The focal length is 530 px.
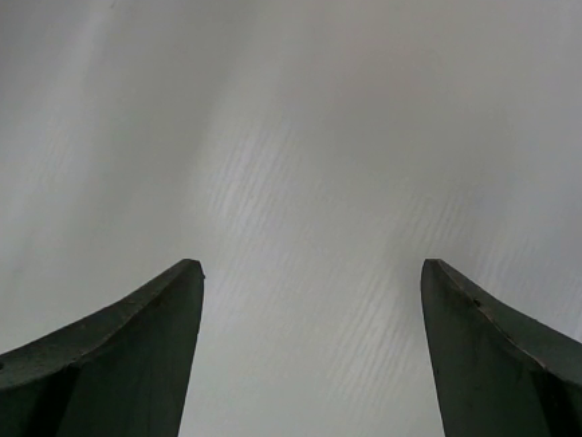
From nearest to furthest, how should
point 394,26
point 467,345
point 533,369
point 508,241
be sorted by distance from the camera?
point 533,369 < point 467,345 < point 508,241 < point 394,26

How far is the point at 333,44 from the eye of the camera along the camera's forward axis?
0.293 metres

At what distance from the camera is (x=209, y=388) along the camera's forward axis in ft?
1.033

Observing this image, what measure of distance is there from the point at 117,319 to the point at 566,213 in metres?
0.219

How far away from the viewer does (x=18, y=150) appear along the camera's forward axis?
38.3 centimetres

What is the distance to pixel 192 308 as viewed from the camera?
13.9cm

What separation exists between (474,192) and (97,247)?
0.239m

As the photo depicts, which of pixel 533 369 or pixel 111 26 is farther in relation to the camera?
pixel 111 26

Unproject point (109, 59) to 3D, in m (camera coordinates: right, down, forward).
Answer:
(-0.121, -0.107, 0.355)

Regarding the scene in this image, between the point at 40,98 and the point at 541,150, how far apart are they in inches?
12.97

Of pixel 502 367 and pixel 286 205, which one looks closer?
pixel 502 367

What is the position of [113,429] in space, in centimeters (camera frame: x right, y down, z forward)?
(-2.9, 3.4, 8.8)

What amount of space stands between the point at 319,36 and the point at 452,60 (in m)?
0.077

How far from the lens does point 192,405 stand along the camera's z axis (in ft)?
1.045

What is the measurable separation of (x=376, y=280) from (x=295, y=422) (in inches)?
3.59

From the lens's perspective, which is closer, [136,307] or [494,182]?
[136,307]

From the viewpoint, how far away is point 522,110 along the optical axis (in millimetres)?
253

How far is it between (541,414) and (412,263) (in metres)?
0.203

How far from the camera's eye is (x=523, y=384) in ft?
0.248

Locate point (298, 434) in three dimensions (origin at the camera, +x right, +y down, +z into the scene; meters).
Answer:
(0.004, 0.118, 0.292)

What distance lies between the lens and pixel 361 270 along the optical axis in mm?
282

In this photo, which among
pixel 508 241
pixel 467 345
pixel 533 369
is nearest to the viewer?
pixel 533 369

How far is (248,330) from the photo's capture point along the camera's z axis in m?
0.306
